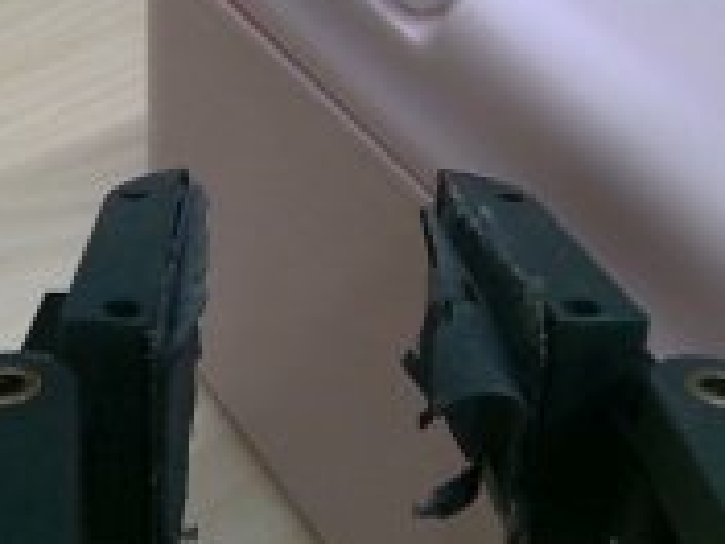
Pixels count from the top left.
Prompt: Could you estimate how far the point at 335,447 is from the camera?
A) 18.9 centimeters
B) 37.6 centimeters
Response: A

Prompt: Which lies at the greater depth: the point at 722,319 or the point at 578,405?
A) the point at 722,319
B) the point at 578,405
Response: A

Prompt: How far does the camera sit from the point at 434,232?
A) 2.9 centimeters
B) 5.4 centimeters
C) 18.3 centimeters
D) 9.9 centimeters
Response: D

Prompt: From this vantage point, how far off is the point at 364,241?
A) 14.8 centimeters
B) 27.3 centimeters
Response: A

Prompt: Is the point at 302,410 set back farther from the camera than the point at 611,43?
A) Yes
B) No
Response: A

Prompt: how far apart the point at 611,43 and the point at 722,319
A) 7.9 centimeters
B) 3.6 centimeters
Response: B

